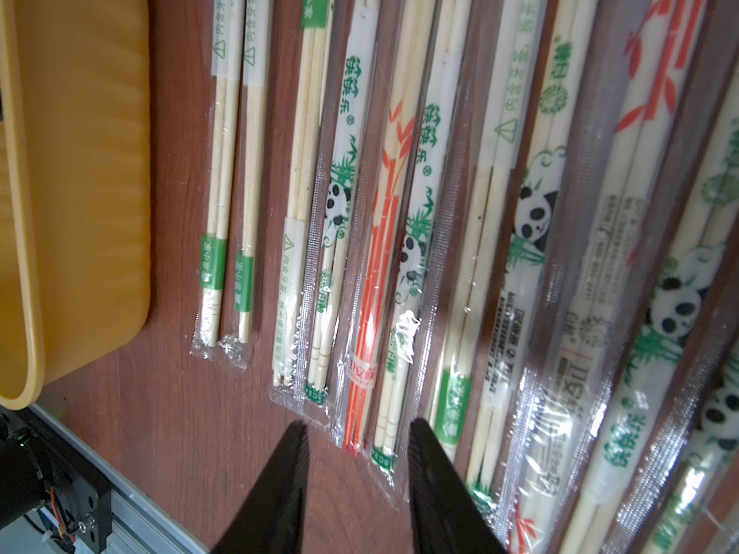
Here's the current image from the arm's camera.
* **lateral correction for the shallow yellow tray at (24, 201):** Left
* **EE vertical move in image to aim at the shallow yellow tray:** Up
* **lens-to-shallow yellow tray distance:** 12.8 cm
